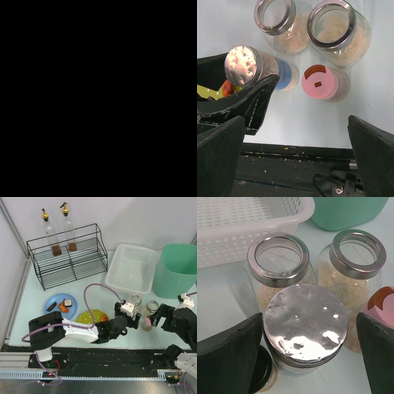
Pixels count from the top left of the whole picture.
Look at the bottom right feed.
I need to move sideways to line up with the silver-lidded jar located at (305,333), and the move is 0.2 centimetres left.
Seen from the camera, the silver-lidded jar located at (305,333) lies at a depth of 11.1 centimetres.
